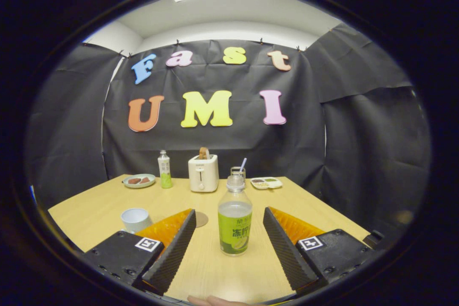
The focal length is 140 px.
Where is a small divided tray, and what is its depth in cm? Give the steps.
Position in the image: (266, 182)
Opposite edges: (251, 184), (282, 182)
Size in pixels = sqrt((282 - 251)^2 + (184 - 182)^2) = 31 px
Real size: about 15.8 cm
Depth = focal length * real size / size in pixels = 140 * 15.8 / 31 = 71.4 cm
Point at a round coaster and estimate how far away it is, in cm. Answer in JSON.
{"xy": [201, 219], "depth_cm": 38.5}
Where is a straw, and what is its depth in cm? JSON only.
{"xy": [243, 162], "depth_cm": 70.1}
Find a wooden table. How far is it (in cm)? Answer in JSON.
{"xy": [315, 208], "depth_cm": 38.7}
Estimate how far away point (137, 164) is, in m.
0.843
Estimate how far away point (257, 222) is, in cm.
36.1
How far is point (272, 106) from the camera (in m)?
0.871
